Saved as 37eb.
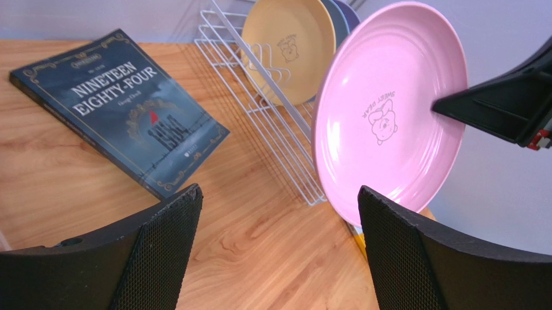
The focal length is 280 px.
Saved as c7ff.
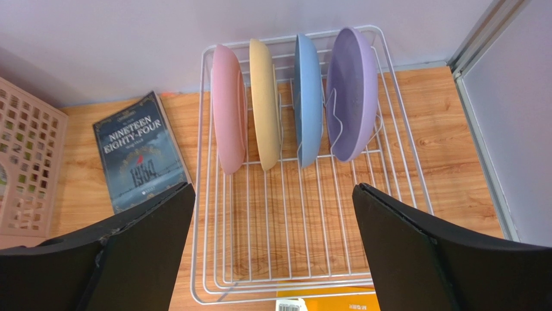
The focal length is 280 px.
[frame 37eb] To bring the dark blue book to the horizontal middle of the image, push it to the right.
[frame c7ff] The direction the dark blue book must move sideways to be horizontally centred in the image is right.
